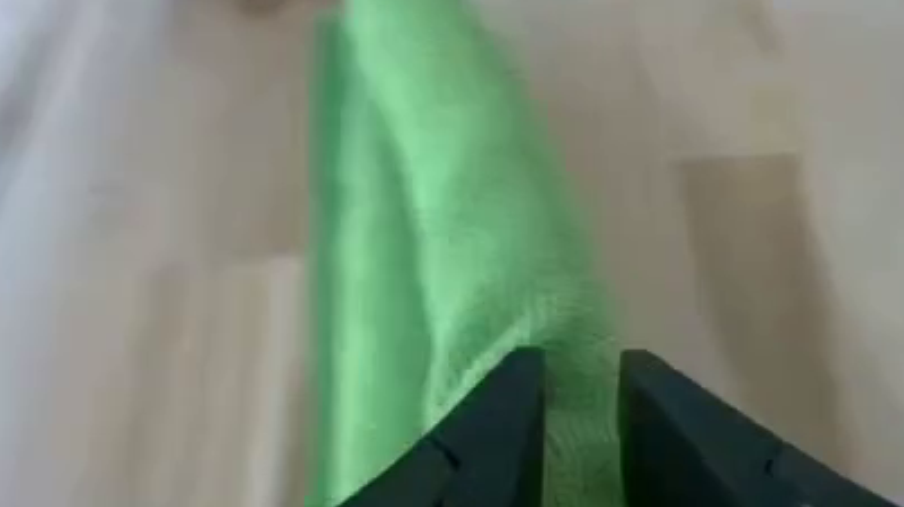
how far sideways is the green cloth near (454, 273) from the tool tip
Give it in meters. 0.023 to the left
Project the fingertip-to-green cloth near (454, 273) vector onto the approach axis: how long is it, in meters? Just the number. 0.022
